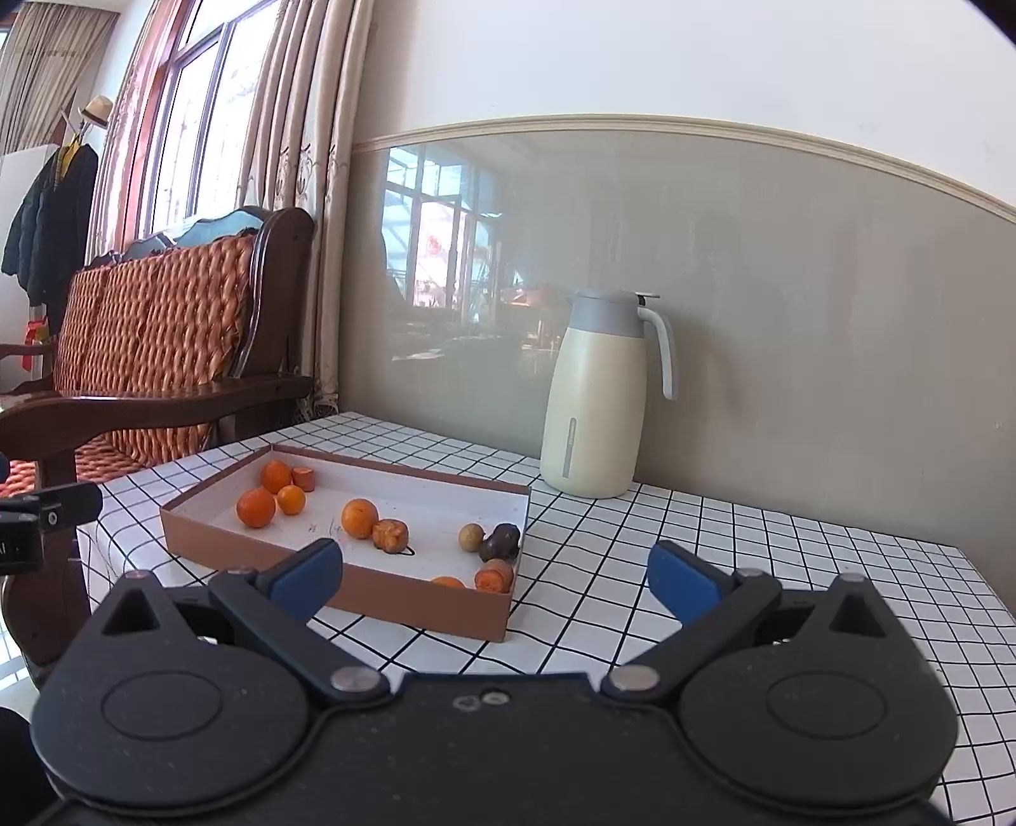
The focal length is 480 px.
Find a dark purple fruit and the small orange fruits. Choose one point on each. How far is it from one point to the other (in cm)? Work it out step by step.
Dark purple fruit: at (500, 541), depth ≈ 43.3 cm
Small orange fruits: at (256, 507), depth ≈ 43.9 cm
Difference in the image plane ≈ 25.1 cm
Depth difference = 43.9 - 43.3 = 0.6 cm
Total distance = √(difference in the image plane² + depth difference²) = √(25.1² + 0.6²) = 25.1 cm
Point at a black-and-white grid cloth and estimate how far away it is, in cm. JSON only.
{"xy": [783, 542], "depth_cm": 52.0}
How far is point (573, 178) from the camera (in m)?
0.683
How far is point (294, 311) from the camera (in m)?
0.879
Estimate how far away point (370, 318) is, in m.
0.911
